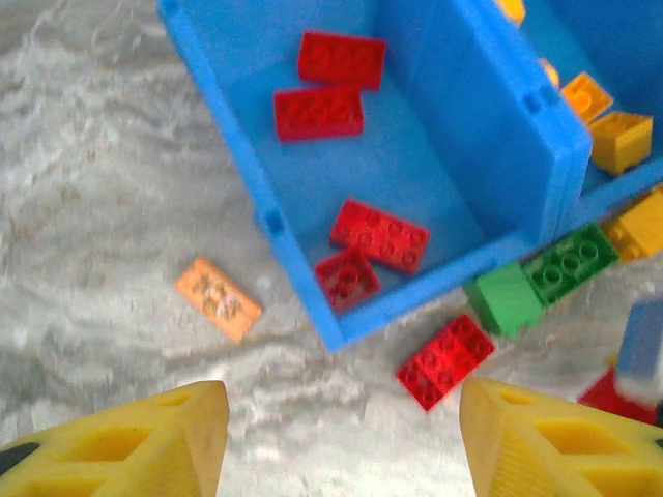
[request] Of the spot at pixel (x=630, y=342) and the spot at pixel (x=391, y=270), which has the smaller depth?
[A] the spot at pixel (x=391, y=270)
[B] the spot at pixel (x=630, y=342)
[reply] B
[request] Of the spot at pixel (x=644, y=380) and the spot at pixel (x=427, y=193), which has the smaller depth?
[A] the spot at pixel (x=644, y=380)
[B] the spot at pixel (x=427, y=193)
[reply] A
[request] Which is nearest the camera out of the spot at pixel (x=88, y=121) and the small tan tile at (x=218, y=300)?
[A] the spot at pixel (x=88, y=121)
[B] the small tan tile at (x=218, y=300)
[reply] B
[request] Estimate how far from the lens the loose red brick at (x=445, y=360) is.
[A] 11 centimeters
[B] 41 centimeters
[C] 27 centimeters
[D] 17 centimeters
[reply] C
[request] How much is the distance from the loose red brick at (x=445, y=360) to the small tan tile at (x=218, y=300)?
[A] 28 centimeters
[B] 9 centimeters
[C] 51 centimeters
[D] 16 centimeters
[reply] D
[request] Camera-to-spot at pixel (x=508, y=300) range?
[A] 26 centimeters
[B] 17 centimeters
[reply] A
[request] What's the camera depth reading for the spot at pixel (x=70, y=380)?
[A] 52 centimeters
[B] 97 centimeters
[C] 15 centimeters
[D] 28 centimeters
[reply] D
[request] Between the spot at pixel (x=630, y=342) and the spot at pixel (x=644, y=380), how far is it? (in centimetres) Roughly is fine.
[reply] 2 centimeters
